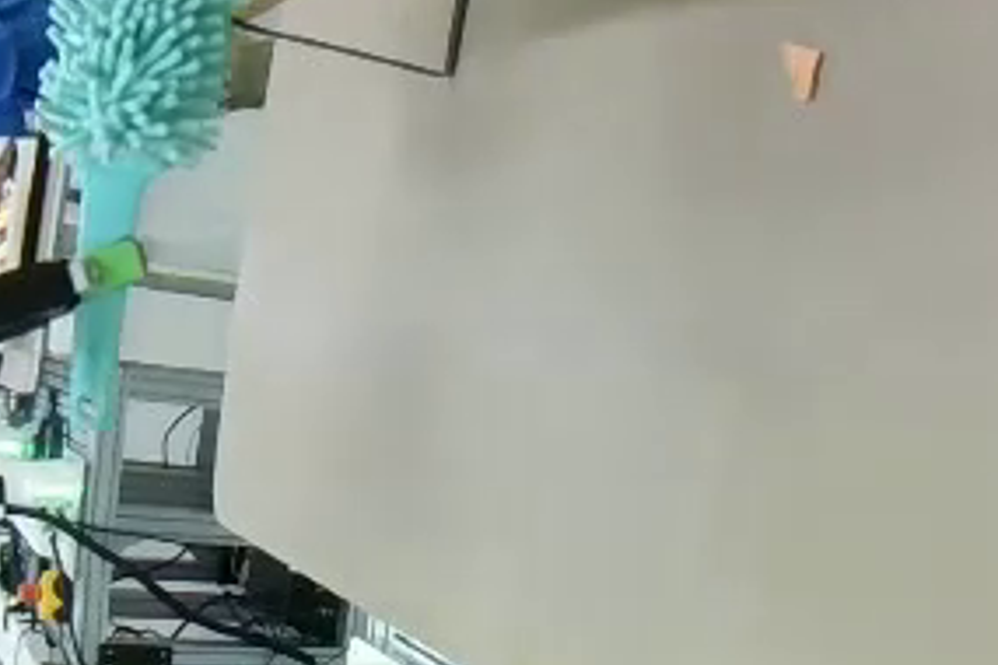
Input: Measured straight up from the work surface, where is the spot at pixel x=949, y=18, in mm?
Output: 0
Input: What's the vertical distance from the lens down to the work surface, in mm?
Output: 365
